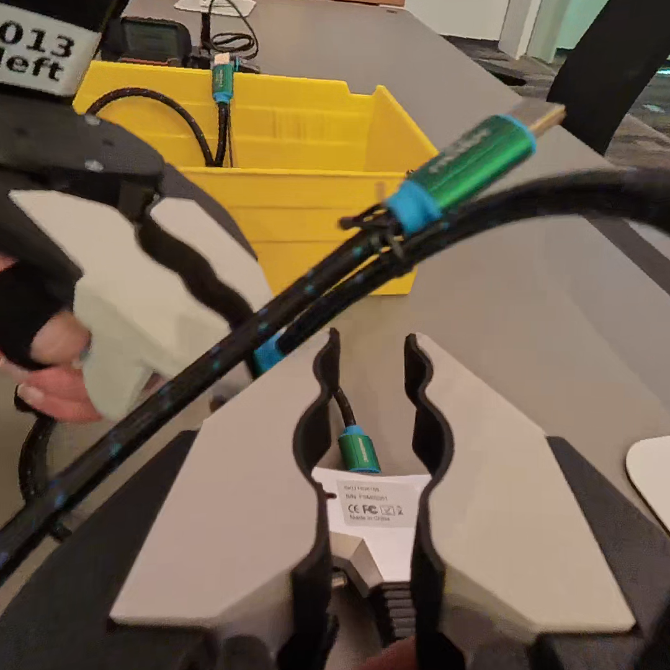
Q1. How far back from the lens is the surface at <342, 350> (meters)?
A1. The surface at <342, 350> sits about 0.352m away.

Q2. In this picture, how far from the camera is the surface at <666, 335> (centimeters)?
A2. Approximately 39.7cm.

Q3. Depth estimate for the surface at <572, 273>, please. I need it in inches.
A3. Depth: 18.2in.

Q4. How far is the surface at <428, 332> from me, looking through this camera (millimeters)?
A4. Estimated at 375mm.

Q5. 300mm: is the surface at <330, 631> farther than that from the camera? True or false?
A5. false

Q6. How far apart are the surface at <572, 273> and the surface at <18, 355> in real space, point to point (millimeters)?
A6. ~445mm

